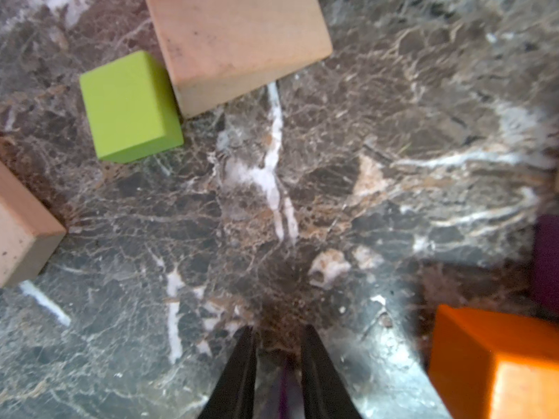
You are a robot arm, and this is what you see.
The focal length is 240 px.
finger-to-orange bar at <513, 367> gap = 7.1 centimetres.
